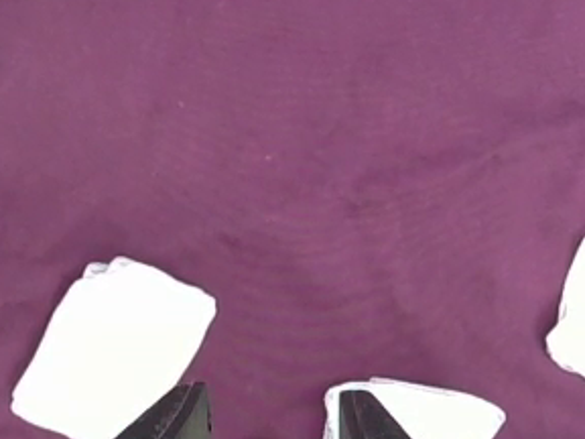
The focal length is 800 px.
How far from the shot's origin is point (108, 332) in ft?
1.006

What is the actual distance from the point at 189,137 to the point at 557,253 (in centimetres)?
17.3

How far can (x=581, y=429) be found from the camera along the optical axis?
0.376m

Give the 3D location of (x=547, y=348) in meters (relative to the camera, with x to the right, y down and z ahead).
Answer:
(0.119, 0.060, 0.365)

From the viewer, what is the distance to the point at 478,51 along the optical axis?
1.117 feet

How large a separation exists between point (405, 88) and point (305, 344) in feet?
0.374

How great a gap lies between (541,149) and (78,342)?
0.213m

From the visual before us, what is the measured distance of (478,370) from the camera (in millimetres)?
358

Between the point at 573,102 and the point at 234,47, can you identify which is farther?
the point at 573,102

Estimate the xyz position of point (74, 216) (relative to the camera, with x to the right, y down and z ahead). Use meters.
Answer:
(-0.084, -0.001, 0.307)

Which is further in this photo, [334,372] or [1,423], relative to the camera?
[334,372]

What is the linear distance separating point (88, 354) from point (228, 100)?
0.113 metres

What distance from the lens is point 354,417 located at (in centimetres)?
12.1

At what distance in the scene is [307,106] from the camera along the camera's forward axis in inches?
12.82

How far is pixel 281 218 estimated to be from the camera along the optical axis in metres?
0.328

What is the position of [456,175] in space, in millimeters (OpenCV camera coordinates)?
(70, -18, 344)

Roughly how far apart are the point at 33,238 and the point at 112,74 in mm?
69

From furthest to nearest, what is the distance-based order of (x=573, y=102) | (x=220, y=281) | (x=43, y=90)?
1. (x=573, y=102)
2. (x=220, y=281)
3. (x=43, y=90)

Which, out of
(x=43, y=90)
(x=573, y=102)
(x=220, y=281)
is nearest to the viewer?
(x=43, y=90)

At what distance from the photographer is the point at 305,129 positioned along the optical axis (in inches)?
12.84

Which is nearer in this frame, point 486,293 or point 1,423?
point 1,423

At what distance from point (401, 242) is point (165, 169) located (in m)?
0.104

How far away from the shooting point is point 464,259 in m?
0.350
